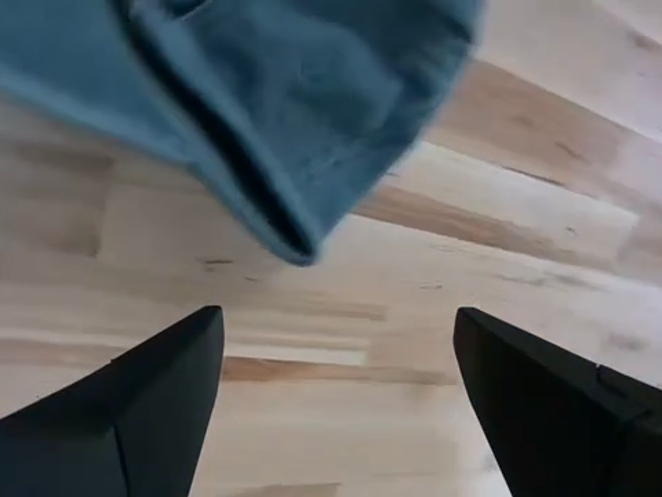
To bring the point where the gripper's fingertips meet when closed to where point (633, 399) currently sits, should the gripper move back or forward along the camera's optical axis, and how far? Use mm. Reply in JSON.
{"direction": "back", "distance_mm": 43}

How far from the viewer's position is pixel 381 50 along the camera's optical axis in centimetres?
18.5

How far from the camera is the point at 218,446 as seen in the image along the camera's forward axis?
0.852ft

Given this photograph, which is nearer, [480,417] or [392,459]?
[480,417]

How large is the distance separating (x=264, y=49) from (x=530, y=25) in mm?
146

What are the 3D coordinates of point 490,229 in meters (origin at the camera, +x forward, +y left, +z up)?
(0.275, -0.096, 0.011)

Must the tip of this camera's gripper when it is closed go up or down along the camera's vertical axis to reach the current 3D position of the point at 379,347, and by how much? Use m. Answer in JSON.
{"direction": "down", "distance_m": 0.041}

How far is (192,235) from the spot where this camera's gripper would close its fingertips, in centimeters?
11.9

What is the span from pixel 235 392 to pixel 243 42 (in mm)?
181

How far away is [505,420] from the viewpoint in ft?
0.288

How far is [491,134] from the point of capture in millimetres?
248

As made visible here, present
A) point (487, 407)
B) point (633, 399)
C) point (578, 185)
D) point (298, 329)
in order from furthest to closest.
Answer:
point (578, 185) → point (298, 329) → point (487, 407) → point (633, 399)

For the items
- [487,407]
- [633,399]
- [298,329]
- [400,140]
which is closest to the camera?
[633,399]

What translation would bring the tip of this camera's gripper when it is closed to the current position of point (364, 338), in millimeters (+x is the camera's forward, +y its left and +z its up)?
(161, -16, -34)

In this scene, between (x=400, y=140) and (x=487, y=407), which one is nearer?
(x=487, y=407)

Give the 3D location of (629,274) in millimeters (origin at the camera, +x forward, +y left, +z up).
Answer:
(351, -227, -20)

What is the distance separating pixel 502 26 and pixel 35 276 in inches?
9.71

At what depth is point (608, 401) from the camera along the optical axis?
0.216 feet

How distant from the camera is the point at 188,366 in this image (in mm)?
78

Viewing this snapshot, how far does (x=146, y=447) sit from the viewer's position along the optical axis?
6.3cm

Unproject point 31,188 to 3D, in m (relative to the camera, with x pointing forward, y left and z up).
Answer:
(0.169, 0.119, 0.024)

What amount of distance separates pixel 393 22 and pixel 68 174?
144 millimetres

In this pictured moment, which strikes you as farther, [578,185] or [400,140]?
[578,185]

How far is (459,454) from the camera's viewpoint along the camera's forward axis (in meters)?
0.360

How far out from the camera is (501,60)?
23.2 centimetres

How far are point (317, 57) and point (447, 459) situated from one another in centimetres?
31.7

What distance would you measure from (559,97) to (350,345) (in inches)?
7.24
